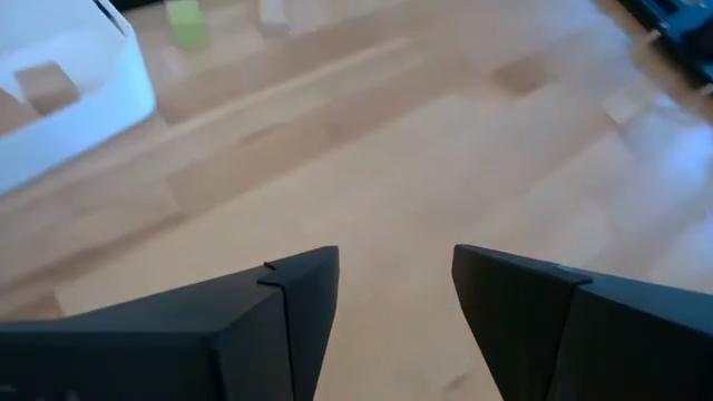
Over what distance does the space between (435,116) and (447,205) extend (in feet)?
0.35

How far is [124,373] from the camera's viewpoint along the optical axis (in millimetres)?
39

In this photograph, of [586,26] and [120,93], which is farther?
[586,26]

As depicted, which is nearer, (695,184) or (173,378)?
(173,378)

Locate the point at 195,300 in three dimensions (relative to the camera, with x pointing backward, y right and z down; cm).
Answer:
(-5.4, -2.5, 1.4)

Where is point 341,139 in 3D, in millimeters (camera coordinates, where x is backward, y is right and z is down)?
(-369, -18, -66)

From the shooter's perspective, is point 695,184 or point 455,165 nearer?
point 455,165

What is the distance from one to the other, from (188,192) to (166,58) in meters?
0.15

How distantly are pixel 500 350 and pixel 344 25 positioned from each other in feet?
1.38

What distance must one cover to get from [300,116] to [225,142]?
0.08 meters

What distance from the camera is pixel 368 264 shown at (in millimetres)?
328

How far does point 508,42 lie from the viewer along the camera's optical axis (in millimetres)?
466

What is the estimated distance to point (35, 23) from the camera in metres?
0.33

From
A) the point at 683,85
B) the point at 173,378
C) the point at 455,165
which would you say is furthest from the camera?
the point at 683,85

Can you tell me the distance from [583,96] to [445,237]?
0.29 meters

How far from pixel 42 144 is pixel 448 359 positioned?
14.68 inches

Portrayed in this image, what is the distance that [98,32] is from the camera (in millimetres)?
347

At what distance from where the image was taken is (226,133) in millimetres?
346

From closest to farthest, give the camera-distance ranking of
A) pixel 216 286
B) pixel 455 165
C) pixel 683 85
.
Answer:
pixel 216 286 < pixel 455 165 < pixel 683 85

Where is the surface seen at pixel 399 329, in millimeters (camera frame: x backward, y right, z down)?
(-313, 35, 109)

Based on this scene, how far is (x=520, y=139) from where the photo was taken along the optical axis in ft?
1.36

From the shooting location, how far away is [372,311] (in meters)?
0.31

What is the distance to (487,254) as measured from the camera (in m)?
0.09
